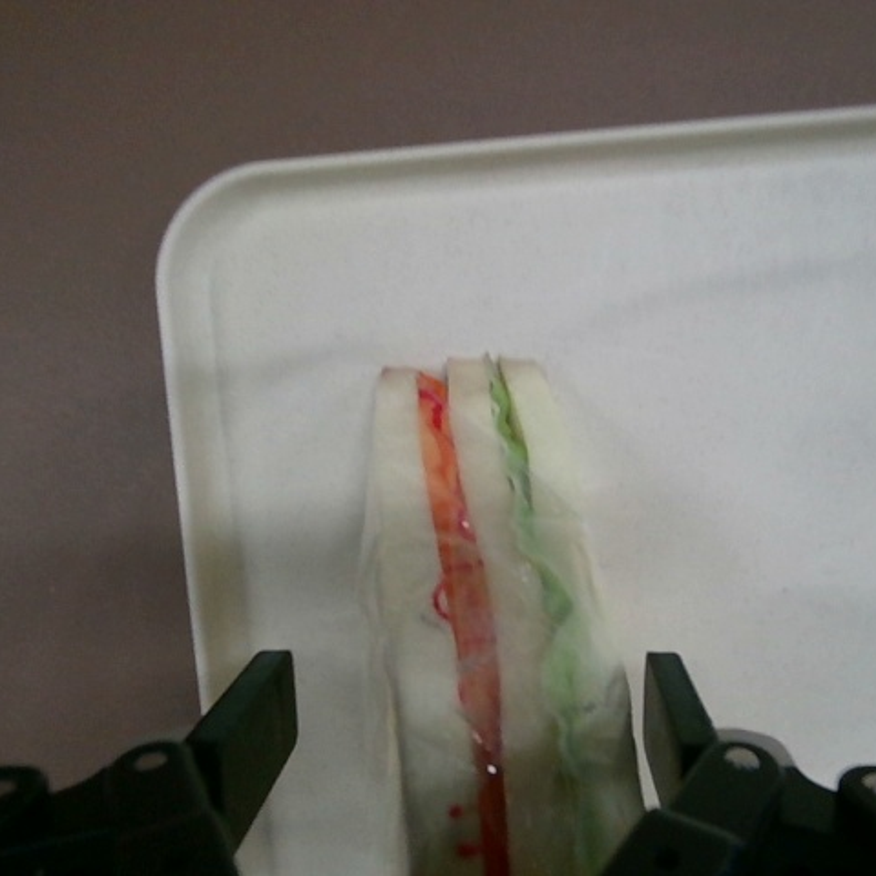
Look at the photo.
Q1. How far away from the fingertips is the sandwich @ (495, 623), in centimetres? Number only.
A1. 2.3

